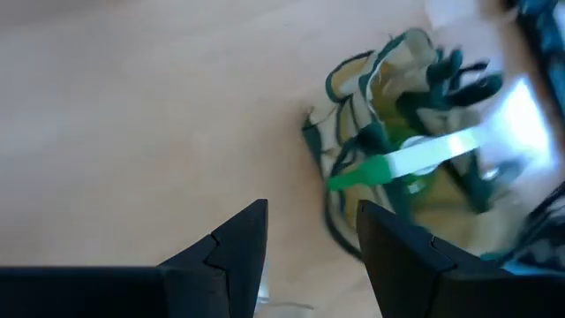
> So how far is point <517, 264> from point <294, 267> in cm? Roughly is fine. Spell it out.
thirty-seven centimetres
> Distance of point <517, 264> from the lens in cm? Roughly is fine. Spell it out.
forty-three centimetres
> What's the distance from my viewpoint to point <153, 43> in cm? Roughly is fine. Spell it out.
twenty-eight centimetres
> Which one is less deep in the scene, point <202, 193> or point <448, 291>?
point <448, 291>
